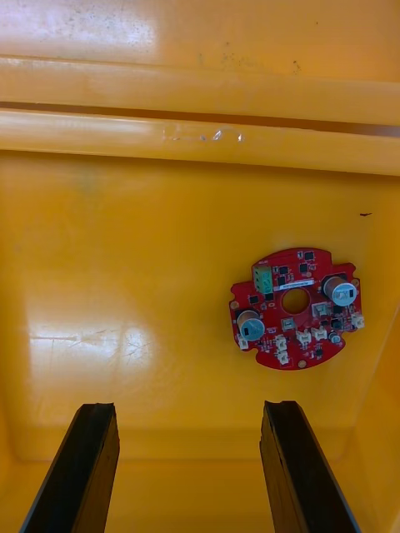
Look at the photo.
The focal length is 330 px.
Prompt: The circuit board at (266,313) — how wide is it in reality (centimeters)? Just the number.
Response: 9.1

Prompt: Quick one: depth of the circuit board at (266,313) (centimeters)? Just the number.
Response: 22.9

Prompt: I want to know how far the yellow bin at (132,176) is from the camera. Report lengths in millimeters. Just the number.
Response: 198

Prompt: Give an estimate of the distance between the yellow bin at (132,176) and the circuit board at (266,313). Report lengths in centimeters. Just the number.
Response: 12.8

